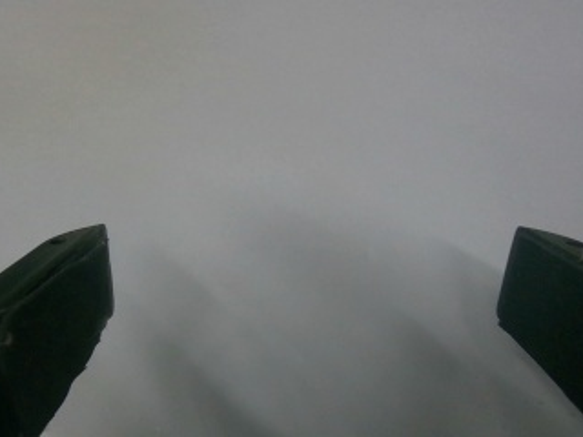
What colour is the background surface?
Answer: The background surface is pale grey.
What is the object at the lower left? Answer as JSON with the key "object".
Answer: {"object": "gripper finger"}
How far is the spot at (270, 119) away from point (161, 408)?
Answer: My estimate is 12.4cm.
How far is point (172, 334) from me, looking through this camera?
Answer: About 12.2cm.
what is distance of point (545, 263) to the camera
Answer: 8.1cm, roughly.
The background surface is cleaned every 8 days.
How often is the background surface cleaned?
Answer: It is cleaned every 8 days.
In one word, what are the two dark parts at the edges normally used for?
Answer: Grasping
